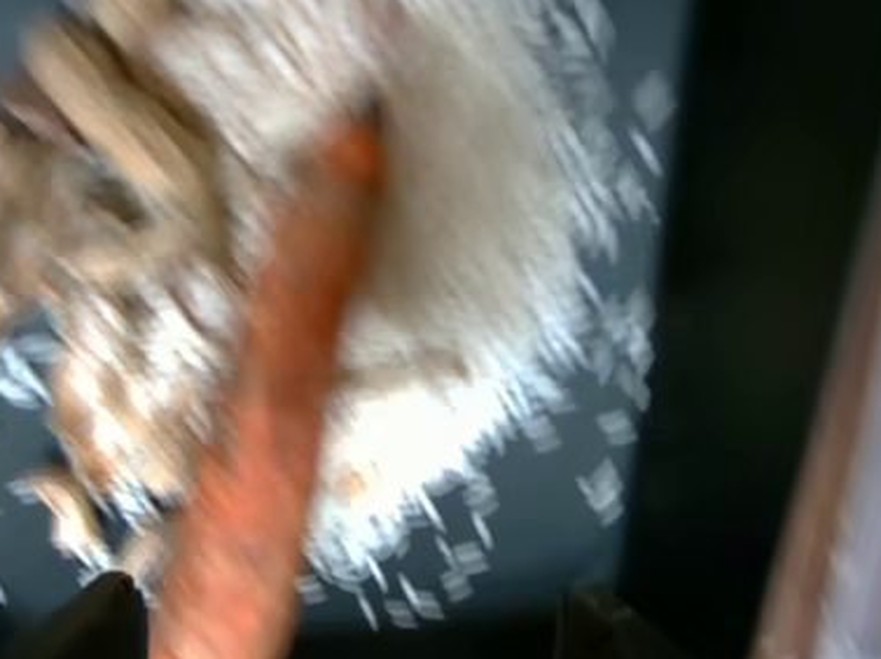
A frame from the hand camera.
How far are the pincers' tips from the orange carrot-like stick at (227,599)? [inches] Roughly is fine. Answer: 2 in in a straight line.
